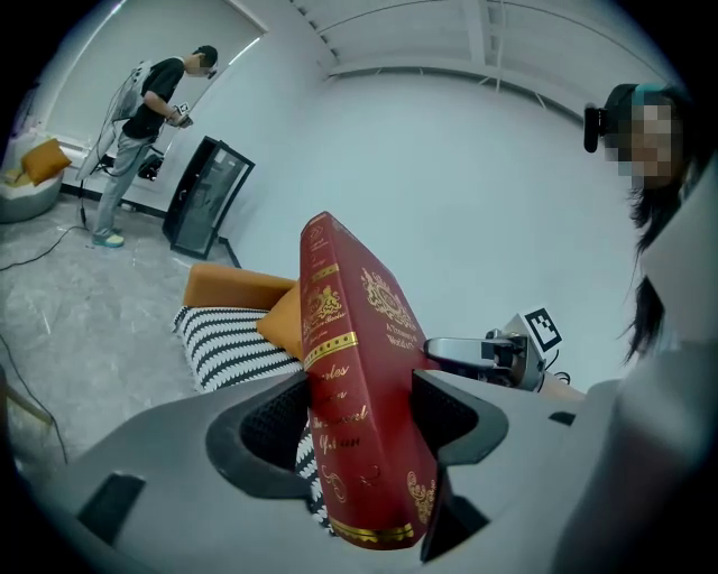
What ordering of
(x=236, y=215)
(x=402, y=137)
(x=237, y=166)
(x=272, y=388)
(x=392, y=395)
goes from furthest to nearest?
(x=236, y=215) > (x=237, y=166) > (x=402, y=137) > (x=392, y=395) > (x=272, y=388)

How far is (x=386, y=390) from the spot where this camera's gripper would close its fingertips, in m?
0.02

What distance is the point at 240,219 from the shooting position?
1.67 meters

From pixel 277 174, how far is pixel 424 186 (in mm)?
1488

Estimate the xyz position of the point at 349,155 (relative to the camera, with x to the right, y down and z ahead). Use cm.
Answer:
(-8.5, -100.2, 107.8)

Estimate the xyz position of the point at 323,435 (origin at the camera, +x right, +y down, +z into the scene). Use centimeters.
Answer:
(-2.2, 8.8, 8.2)

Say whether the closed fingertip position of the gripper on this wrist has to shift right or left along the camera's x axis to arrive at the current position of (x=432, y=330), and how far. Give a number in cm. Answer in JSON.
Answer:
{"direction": "right", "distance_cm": 33.1}

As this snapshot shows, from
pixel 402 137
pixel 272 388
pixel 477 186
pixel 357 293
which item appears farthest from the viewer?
pixel 402 137

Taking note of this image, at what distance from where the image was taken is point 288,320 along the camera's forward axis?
2.191 feet

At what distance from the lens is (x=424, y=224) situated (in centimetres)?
82.1

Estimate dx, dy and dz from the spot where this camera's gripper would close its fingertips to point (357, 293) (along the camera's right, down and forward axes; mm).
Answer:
(-11, -50, 15)

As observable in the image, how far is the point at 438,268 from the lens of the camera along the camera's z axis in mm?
774

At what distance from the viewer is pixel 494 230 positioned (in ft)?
2.19

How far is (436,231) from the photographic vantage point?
31.08 inches

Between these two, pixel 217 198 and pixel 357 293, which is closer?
pixel 357 293

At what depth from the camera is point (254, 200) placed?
1584mm

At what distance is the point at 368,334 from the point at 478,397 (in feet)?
0.24

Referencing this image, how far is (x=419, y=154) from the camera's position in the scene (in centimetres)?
85.6

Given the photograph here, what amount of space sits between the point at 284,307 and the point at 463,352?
708 millimetres

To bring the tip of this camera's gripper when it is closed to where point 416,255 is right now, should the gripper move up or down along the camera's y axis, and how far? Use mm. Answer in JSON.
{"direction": "up", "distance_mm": 223}

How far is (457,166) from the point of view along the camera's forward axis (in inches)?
29.73

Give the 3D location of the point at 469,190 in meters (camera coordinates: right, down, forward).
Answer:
(0.568, -0.517, 0.725)

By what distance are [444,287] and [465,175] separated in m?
0.64

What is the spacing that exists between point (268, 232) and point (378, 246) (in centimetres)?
107.9

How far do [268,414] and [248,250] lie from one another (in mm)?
1873

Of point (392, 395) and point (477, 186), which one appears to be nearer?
point (392, 395)

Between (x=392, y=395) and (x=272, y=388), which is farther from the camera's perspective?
(x=392, y=395)
